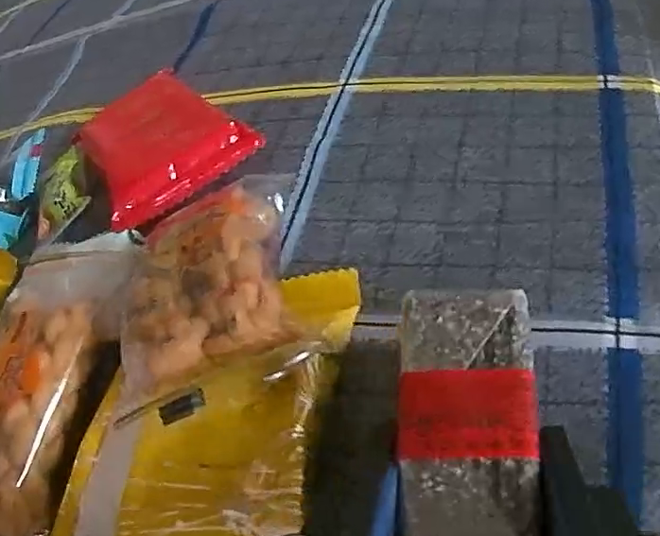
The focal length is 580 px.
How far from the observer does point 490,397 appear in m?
0.105

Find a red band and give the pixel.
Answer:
[468, 416]

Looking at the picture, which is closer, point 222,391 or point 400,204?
point 222,391

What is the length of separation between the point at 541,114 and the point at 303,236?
0.094 meters

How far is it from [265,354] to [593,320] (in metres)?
0.084

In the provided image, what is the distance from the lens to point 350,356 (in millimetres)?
159

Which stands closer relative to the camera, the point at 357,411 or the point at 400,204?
the point at 357,411

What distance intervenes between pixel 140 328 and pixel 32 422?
1.56 inches

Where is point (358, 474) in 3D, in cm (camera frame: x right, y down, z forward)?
(0.4, 3.6, 9.7)

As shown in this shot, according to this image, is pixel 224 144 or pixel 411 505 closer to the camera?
pixel 411 505

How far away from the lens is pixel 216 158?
20.9 centimetres

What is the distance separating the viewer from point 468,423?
0.340ft

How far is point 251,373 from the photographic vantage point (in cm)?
12.4

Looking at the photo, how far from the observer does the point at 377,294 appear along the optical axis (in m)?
0.168

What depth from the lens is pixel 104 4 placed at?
0.395 metres

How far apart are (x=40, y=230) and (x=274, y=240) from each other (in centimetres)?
11.1

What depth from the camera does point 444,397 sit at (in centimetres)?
10.7

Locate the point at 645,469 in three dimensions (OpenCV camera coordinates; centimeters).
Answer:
(7.1, 4.7, 11.4)
